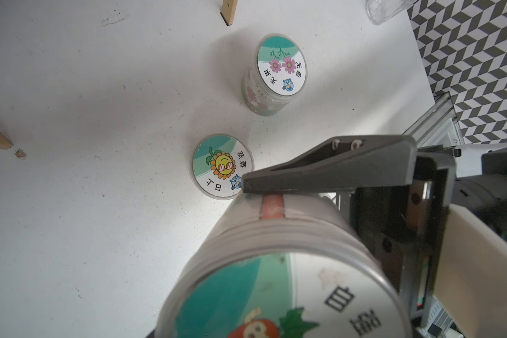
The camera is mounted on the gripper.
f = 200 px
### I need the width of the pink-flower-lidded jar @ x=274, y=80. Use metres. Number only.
0.082

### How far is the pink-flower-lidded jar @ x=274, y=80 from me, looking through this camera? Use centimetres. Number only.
28.4

